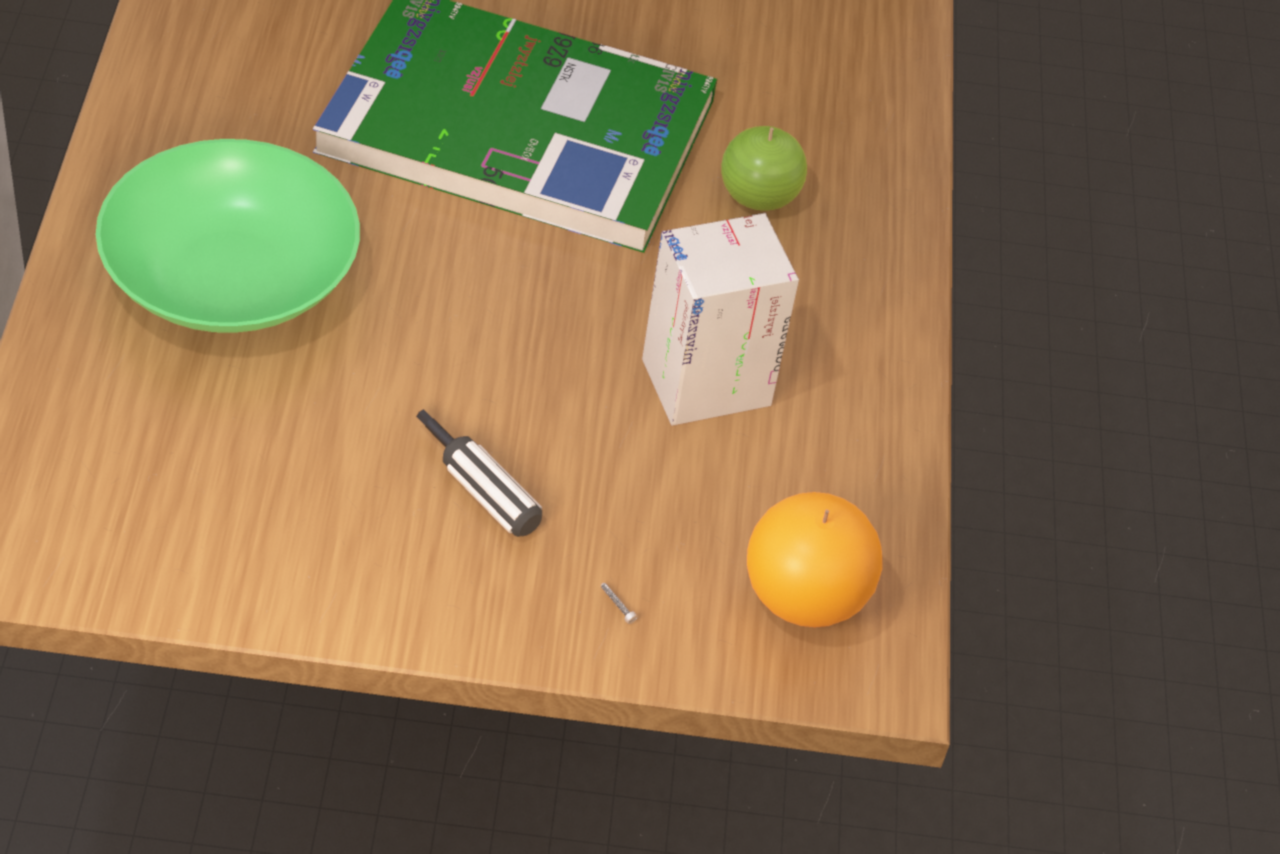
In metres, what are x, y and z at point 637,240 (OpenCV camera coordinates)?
(-0.002, -0.130, 1.682)

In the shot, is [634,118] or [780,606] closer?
[780,606]

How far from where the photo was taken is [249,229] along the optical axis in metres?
1.657

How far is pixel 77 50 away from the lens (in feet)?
9.077

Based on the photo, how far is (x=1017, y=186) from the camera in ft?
9.121

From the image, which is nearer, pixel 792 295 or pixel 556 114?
pixel 792 295

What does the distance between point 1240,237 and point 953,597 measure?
2.145ft

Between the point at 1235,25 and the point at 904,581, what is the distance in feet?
5.566

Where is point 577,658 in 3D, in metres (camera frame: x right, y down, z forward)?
(-0.038, 0.140, 1.463)

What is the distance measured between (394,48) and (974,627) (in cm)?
92.2

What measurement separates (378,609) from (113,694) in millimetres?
829

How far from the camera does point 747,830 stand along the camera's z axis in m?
2.198

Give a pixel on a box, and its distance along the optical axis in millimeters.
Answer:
(718, 318), 1517 millimeters

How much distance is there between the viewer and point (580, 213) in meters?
1.680

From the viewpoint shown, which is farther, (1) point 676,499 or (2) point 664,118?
(2) point 664,118

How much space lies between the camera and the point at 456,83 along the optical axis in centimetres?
174.4

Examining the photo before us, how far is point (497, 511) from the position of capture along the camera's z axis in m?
1.509

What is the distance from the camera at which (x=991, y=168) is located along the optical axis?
279.5 cm

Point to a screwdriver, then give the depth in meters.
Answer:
(486,480), 1.513 meters
